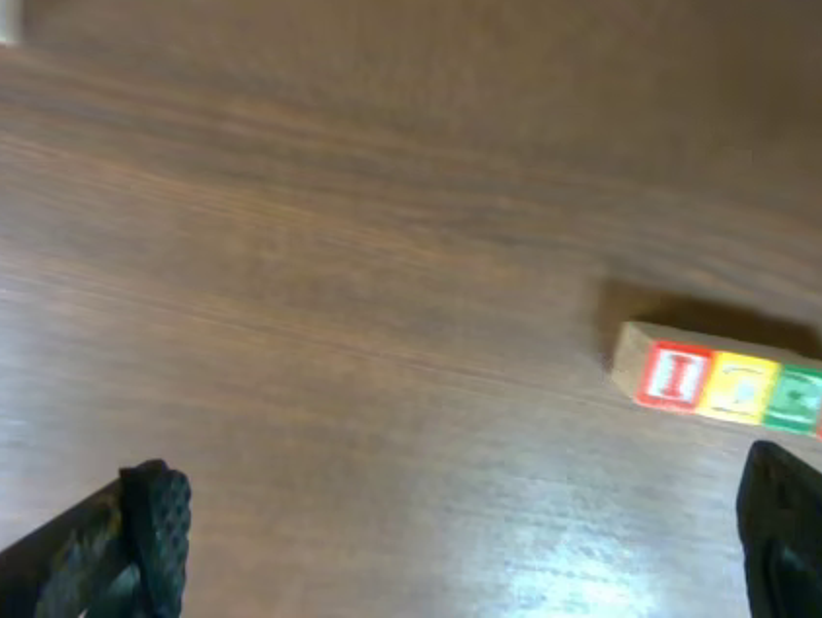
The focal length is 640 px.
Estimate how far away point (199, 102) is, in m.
0.244
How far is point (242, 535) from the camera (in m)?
0.288
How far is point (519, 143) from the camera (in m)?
0.262
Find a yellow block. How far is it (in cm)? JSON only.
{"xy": [743, 375], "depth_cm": 26.8}
